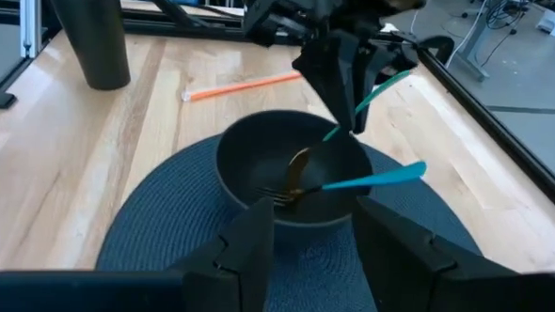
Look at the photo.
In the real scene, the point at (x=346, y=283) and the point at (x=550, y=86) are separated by 343 cm, point to point.
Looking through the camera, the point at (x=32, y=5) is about 48 cm away.
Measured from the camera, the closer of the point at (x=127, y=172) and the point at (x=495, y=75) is the point at (x=127, y=172).
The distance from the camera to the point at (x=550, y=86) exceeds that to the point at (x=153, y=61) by 213 cm.
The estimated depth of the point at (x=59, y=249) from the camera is 27 cm.
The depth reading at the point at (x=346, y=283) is 28 cm.
